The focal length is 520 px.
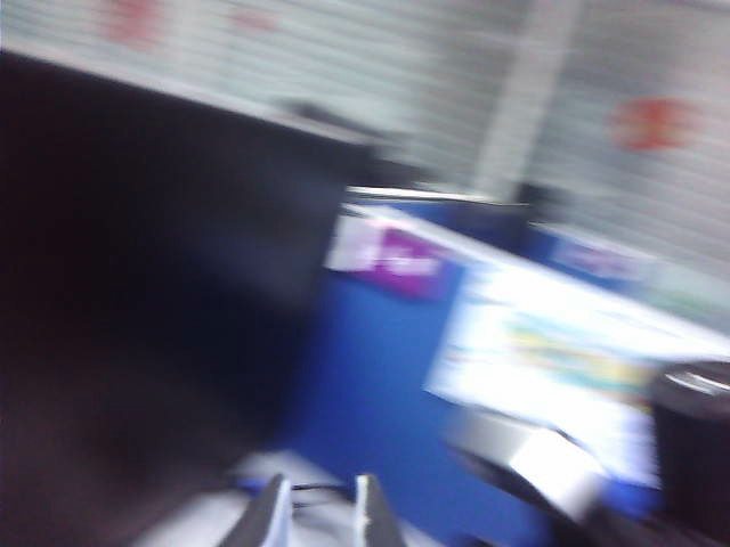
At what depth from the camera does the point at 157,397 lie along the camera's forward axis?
0.355 m

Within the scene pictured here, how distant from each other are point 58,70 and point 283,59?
2022 mm

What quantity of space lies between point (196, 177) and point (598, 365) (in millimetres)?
558

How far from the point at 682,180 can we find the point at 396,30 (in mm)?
1118

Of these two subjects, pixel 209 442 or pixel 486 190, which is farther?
pixel 486 190

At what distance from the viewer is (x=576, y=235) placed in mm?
1800

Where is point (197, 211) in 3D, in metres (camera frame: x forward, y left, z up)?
(0.309, 0.106, 0.038)

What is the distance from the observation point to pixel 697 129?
1630 millimetres

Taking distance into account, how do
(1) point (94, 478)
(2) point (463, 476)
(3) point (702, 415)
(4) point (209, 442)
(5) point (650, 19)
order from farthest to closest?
(5) point (650, 19)
(2) point (463, 476)
(4) point (209, 442)
(1) point (94, 478)
(3) point (702, 415)

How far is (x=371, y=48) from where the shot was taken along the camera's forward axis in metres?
1.964

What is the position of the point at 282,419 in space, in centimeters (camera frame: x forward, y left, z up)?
(60.0, 10.7, -16.8)

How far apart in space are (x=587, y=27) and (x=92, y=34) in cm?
187.5

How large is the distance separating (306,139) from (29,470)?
27.1 cm

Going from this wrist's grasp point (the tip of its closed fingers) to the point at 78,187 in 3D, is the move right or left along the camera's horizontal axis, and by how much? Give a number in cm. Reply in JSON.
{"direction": "left", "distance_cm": 12.2}

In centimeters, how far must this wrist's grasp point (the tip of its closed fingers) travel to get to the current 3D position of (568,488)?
18.6

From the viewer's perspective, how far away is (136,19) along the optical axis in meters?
2.038

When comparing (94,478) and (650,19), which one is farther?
(650,19)

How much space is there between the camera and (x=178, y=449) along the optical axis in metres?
0.414

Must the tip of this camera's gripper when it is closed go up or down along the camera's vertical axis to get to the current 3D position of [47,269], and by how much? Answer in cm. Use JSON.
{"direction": "up", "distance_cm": 4.0}

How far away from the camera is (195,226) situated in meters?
0.313

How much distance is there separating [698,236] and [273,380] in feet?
5.364

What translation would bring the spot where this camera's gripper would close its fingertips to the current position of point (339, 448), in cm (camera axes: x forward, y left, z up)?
(73.0, 4.7, -23.9)

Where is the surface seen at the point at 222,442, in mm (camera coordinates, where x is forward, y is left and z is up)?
(483, 141, -156)

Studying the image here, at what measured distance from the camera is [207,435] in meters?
0.448

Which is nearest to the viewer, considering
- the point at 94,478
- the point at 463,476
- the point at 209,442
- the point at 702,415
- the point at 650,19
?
the point at 702,415

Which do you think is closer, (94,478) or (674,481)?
(674,481)

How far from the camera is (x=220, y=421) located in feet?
1.506
